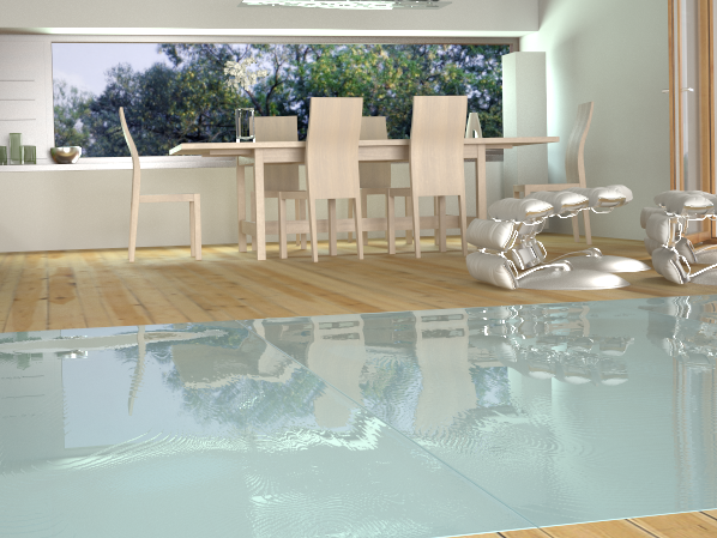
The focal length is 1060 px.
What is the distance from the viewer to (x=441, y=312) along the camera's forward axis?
3967mm

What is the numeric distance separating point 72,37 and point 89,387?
673 cm

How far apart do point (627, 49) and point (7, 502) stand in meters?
7.23

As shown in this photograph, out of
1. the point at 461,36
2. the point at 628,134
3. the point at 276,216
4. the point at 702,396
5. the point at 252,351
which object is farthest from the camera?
the point at 461,36

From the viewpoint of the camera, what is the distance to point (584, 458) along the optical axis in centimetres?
189

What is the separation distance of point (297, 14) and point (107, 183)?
214 centimetres

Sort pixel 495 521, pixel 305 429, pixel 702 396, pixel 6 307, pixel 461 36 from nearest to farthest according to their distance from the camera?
pixel 495 521 < pixel 305 429 < pixel 702 396 < pixel 6 307 < pixel 461 36

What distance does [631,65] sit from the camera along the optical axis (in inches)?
317

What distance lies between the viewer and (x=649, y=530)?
1514 mm

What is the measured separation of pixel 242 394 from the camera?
2480 mm

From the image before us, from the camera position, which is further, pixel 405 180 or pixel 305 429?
pixel 405 180

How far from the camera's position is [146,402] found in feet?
7.92

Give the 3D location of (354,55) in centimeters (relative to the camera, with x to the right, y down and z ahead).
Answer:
(-4, -191, 945)

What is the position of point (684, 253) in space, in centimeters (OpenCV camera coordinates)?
(171, -9, 574)

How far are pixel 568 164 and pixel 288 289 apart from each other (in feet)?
11.8

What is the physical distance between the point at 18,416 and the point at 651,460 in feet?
4.26

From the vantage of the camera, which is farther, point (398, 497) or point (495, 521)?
point (398, 497)

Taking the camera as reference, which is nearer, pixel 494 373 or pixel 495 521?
pixel 495 521

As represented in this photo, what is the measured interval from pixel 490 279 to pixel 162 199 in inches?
115

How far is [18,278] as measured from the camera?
5795 mm

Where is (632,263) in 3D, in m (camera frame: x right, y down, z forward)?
(1.40, -0.03, 5.56)

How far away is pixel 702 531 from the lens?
151cm

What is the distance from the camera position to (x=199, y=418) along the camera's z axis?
88.0 inches
